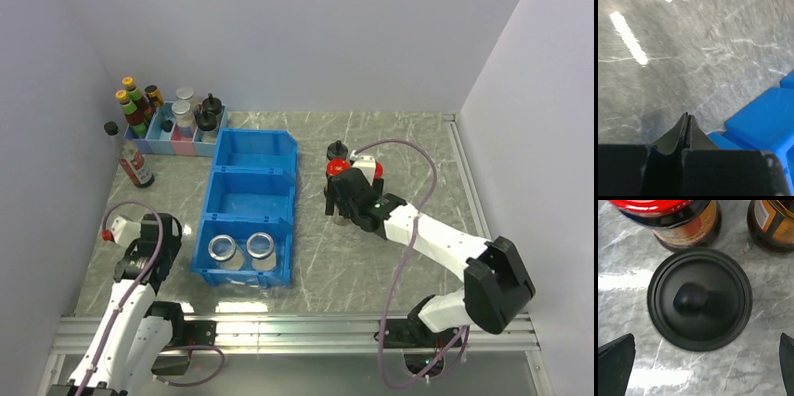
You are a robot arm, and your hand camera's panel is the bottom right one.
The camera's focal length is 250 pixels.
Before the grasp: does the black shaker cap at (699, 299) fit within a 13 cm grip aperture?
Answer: Yes.
